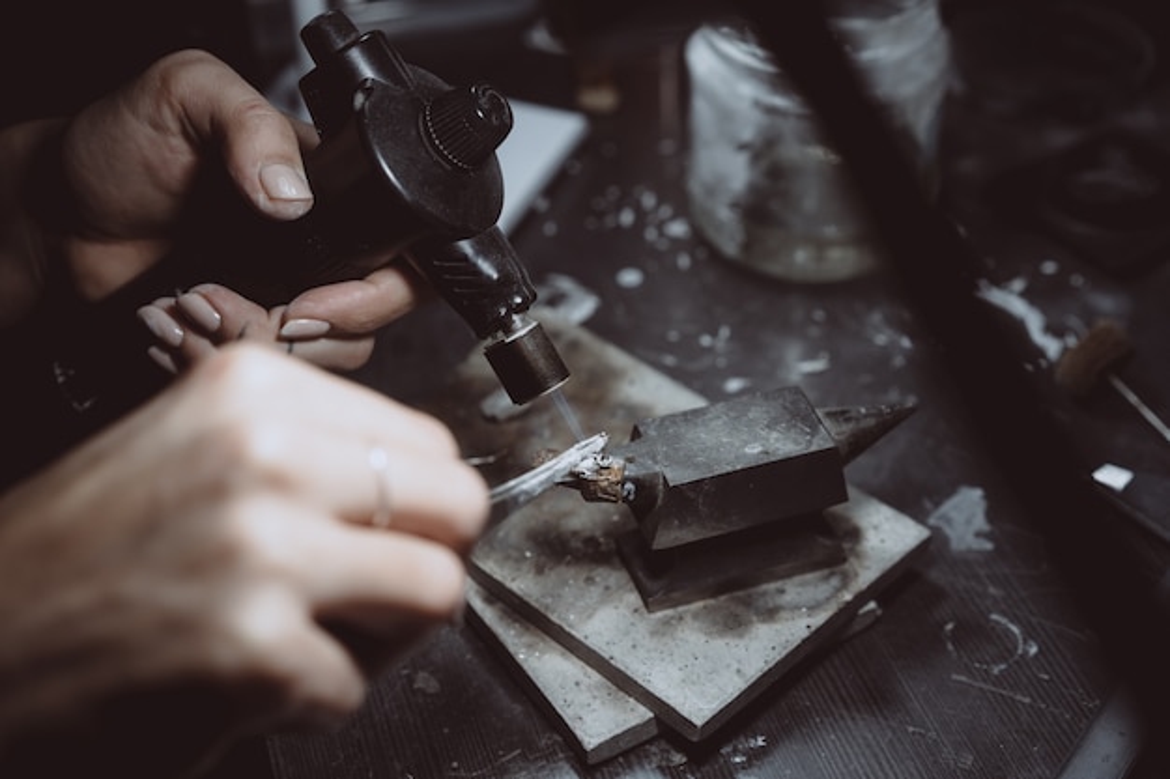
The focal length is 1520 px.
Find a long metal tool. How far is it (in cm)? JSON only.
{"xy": [542, 477], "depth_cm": 43.9}
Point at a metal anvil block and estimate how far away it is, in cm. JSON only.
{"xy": [729, 467], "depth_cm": 41.9}
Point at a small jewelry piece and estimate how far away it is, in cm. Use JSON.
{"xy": [382, 486], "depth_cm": 34.1}
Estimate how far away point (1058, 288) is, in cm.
57.6
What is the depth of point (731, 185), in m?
0.603
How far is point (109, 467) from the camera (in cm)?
33.3
